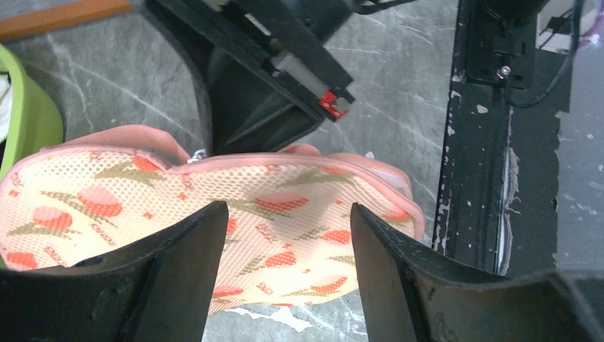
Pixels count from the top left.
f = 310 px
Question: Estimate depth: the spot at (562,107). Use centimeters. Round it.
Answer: 32

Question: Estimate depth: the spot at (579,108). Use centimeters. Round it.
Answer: 32

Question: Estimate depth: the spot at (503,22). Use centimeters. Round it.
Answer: 33

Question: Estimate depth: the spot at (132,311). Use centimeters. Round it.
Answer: 7

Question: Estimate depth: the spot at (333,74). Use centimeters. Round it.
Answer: 13

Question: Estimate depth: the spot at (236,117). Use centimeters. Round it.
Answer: 16

